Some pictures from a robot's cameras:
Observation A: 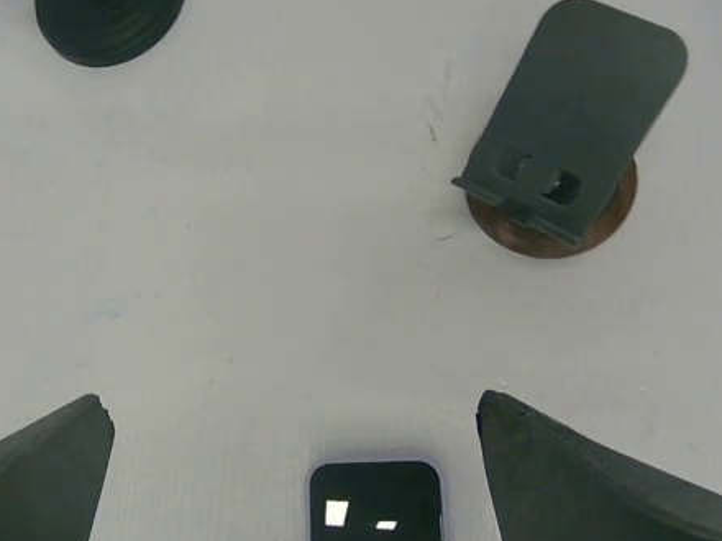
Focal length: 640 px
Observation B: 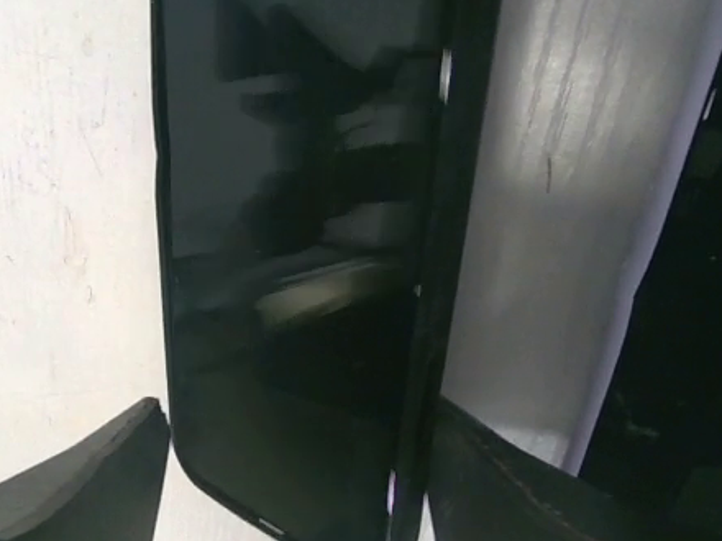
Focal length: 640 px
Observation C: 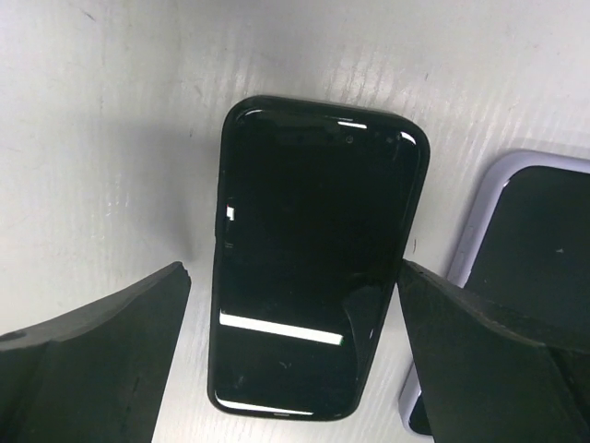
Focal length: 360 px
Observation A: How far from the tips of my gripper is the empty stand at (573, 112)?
I estimate 23.2cm.
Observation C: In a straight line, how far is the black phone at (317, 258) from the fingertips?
1.2cm from the fingertips.
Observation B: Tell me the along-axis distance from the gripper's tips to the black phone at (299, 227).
It's 1.8cm.
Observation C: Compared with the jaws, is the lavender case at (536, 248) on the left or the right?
For the lavender case at (536, 248), it's right.
